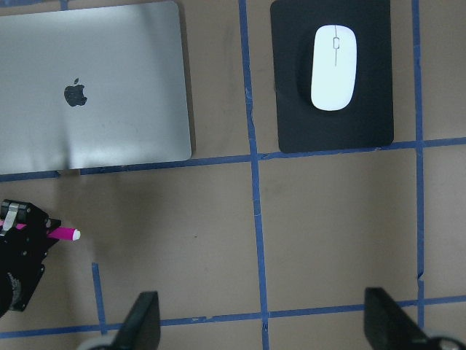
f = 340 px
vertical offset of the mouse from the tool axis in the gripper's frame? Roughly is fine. 19 cm up.
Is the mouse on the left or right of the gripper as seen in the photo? Right.
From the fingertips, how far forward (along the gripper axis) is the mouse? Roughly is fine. 30 cm.
